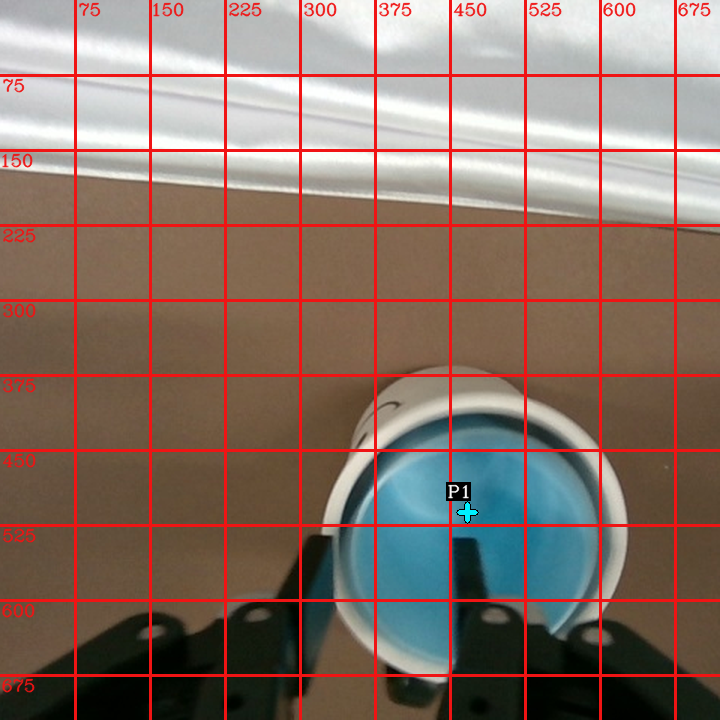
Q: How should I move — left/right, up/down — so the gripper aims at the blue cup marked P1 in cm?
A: 2.3 cm to the right, 1.1 cm up
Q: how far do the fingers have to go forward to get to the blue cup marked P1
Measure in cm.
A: roughly 3.1 cm
